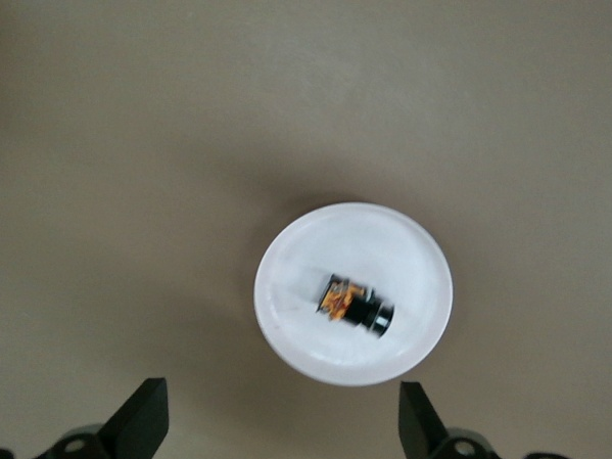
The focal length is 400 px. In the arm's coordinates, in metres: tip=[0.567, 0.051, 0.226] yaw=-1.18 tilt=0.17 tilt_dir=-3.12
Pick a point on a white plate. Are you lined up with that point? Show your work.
White plate: at (370, 244)
Where the gripper would land: (313, 249)
Error right in the image ≈ 0.052 m
Error up in the image ≈ 0.006 m
Image right, in the arm's axes = (cos(yaw), sin(yaw)) = (cos(-1.18), sin(-1.18)) = (0.381, -0.925)
Image up, in the arm's axes = (-sin(yaw), cos(yaw)) = (0.925, 0.381)
Move = error right · image right + error up · image up = 0.052 · (0.381, -0.925) + 0.006 · (0.925, 0.381) = (0.025, -0.046) m
New position = tip + move = (0.567, 0.051) + (0.025, -0.046) = (0.592, 0.005) m
Length of the move = √(0.025² + (-0.046)²) = 0.052 m
Lined up (within 0.02 m)? 0.052 ≥ 0.02, so no
